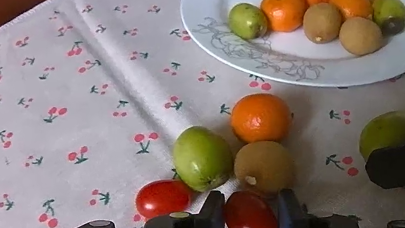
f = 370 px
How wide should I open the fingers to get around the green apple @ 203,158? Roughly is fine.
32 mm, roughly.

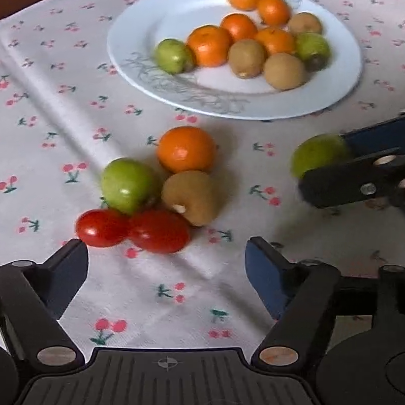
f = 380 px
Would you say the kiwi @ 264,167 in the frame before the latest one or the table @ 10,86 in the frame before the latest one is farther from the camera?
It's the table.

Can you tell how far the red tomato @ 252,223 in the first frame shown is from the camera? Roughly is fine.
Around 144 mm.

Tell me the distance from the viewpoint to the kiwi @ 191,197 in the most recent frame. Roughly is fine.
Maybe 184 mm.

